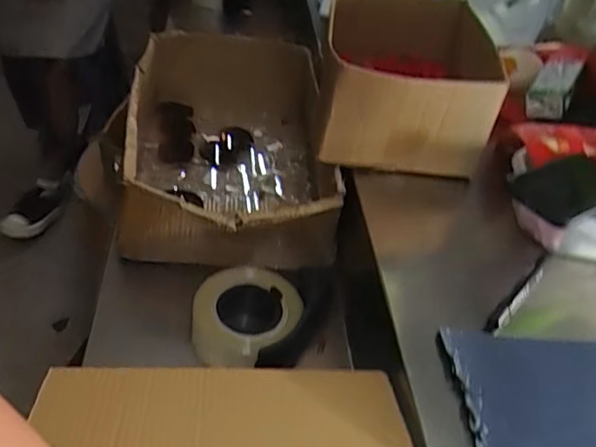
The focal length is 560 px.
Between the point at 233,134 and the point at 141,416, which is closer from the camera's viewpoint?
the point at 141,416

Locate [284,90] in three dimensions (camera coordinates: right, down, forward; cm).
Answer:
(-2.2, -22.4, 93.4)

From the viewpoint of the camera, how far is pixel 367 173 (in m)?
0.711

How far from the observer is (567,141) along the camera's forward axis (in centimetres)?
70.9

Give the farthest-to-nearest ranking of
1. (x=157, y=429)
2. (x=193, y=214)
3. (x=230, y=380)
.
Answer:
(x=193, y=214) > (x=230, y=380) > (x=157, y=429)

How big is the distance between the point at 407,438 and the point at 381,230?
0.370 m

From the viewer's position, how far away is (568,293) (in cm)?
64.6

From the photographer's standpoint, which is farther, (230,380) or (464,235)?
(464,235)

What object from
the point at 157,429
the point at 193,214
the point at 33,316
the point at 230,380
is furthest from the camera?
the point at 33,316

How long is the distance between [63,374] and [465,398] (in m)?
0.333

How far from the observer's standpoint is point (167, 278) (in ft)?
2.341

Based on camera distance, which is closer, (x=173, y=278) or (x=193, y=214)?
(x=193, y=214)

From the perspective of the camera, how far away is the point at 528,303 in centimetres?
64.8

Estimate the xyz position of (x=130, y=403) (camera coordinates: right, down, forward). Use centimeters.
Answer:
(-13.2, 14.2, 44.2)

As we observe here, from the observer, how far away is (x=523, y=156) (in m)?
0.675

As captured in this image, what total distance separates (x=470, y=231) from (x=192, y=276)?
1.232 feet

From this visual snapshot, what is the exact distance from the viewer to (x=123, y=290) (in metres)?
0.719

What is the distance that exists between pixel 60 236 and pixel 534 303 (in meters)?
1.444

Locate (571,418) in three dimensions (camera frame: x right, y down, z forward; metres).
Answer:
(0.227, 0.162, 0.463)

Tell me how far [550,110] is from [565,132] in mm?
121

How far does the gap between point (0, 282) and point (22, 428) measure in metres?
1.454

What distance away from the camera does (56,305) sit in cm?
157.2

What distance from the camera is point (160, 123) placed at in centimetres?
89.6
